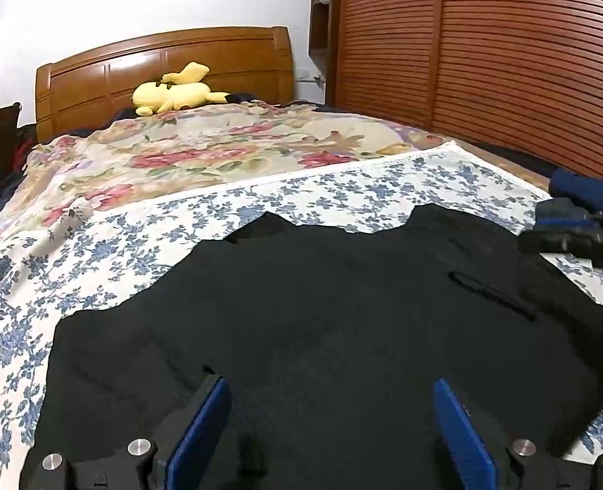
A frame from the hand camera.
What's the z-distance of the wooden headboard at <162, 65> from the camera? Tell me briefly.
Roughly 1330 mm from the viewpoint.

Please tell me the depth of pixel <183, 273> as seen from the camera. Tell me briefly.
Close to 278 mm.

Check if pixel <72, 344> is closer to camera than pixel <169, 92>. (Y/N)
Y

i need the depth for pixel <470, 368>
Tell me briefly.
About 178 mm from the camera.

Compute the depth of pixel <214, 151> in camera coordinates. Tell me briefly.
I'd estimate 826 mm.

